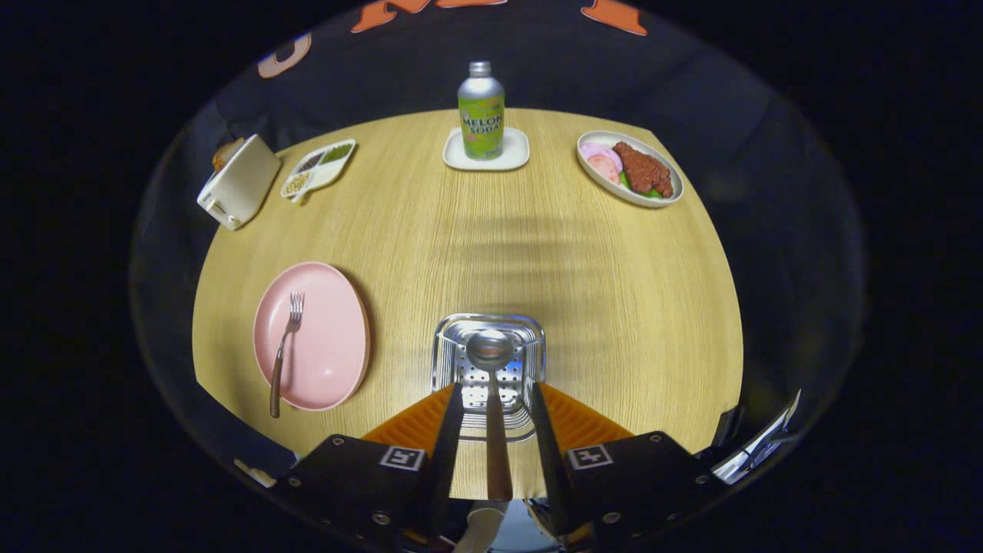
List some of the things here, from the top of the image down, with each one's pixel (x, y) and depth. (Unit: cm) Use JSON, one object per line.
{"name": "white divided dish", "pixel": [604, 137], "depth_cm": 34.6}
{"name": "green melon soda bottle", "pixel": [494, 151], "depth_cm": 32.3}
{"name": "white divided dish", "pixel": [516, 152], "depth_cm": 34.3}
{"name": "brown fried meat", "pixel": [643, 173], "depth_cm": 30.6}
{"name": "white divided dish", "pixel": [321, 175], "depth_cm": 32.5}
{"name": "fork with wooden handle", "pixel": [296, 299], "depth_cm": 25.4}
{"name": "pink oval plate", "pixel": [325, 361], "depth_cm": 23.0}

